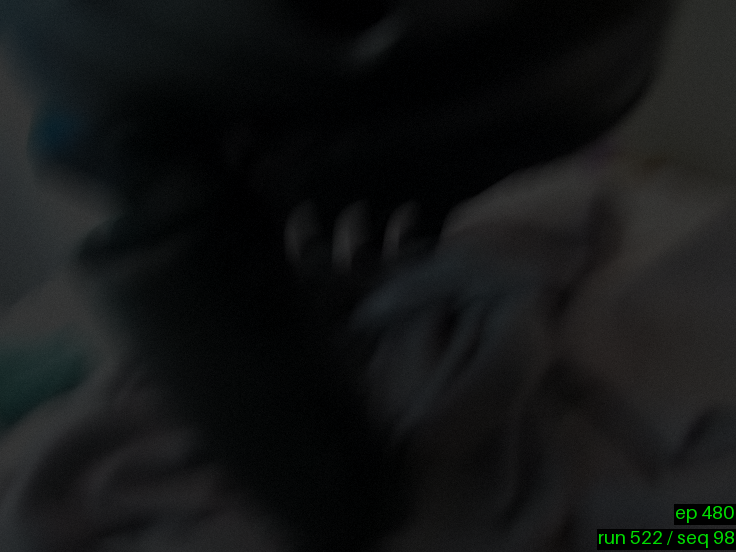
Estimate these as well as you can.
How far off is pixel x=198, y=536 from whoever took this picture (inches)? 4
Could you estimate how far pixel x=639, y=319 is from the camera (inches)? 5
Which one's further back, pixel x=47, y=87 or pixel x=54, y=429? pixel x=54, y=429
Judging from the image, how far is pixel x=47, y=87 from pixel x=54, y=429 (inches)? 4
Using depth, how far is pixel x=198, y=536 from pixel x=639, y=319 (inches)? 6
